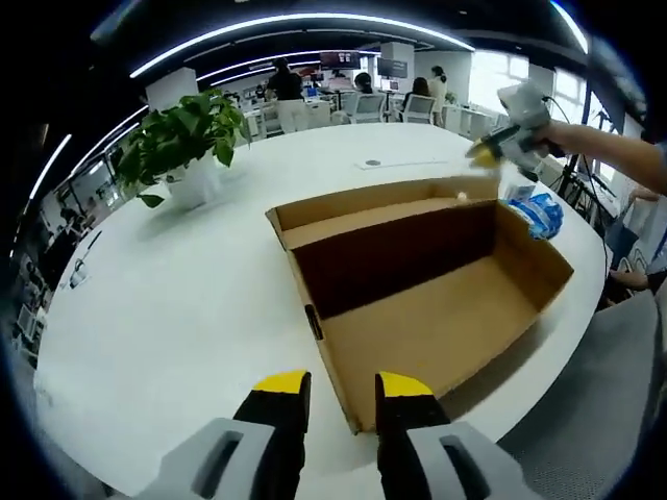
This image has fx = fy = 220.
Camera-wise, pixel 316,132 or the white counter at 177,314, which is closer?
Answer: The white counter at 177,314 is the nearer one.
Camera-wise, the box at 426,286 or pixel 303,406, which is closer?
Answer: Pixel 303,406 is the nearer one.
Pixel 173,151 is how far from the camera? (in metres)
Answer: It's 0.290 metres away.
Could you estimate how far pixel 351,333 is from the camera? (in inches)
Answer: 8.8 inches from the camera.
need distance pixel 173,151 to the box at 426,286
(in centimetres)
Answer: About 51.6 centimetres, straight-line.
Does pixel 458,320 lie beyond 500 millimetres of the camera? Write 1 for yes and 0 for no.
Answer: 0
